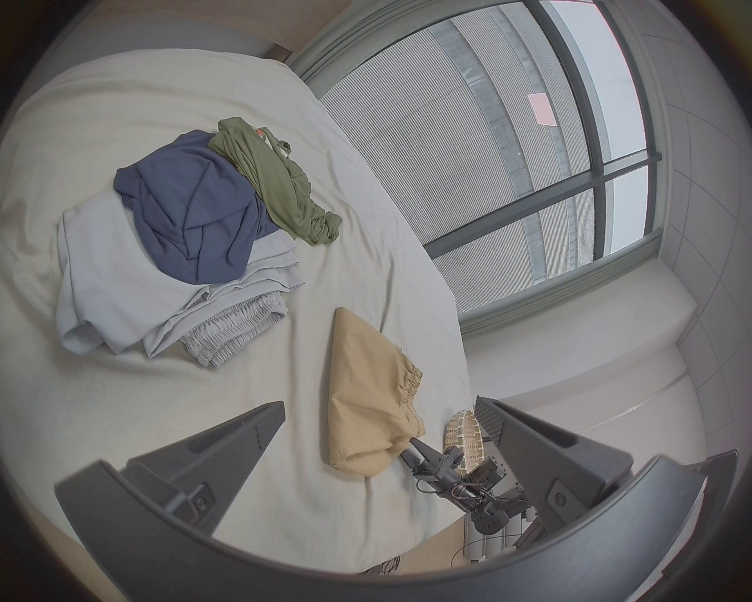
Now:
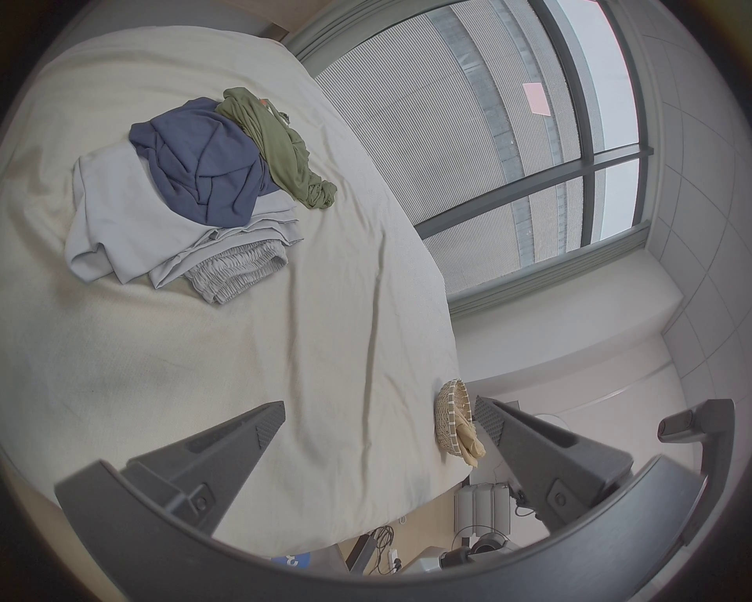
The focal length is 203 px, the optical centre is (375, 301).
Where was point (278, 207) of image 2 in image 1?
[277, 250]
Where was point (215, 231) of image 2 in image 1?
[206, 290]
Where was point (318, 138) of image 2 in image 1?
[323, 164]
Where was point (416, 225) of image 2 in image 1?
[426, 244]
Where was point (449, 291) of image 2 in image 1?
[461, 310]
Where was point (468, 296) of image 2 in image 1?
[480, 315]
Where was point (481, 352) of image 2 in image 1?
[494, 371]
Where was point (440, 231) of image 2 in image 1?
[451, 249]
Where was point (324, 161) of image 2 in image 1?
[329, 189]
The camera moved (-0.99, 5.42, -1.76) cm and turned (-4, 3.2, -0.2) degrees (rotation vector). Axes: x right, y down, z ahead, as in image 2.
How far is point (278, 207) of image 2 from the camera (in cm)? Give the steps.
Match in image 1: (277, 250)
Lens distortion: too large to triangulate
Estimated depth ≈ 29.2 cm
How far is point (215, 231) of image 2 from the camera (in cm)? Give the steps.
Match in image 1: (206, 290)
Lens distortion: too large to triangulate
Estimated depth ≈ 18.0 cm
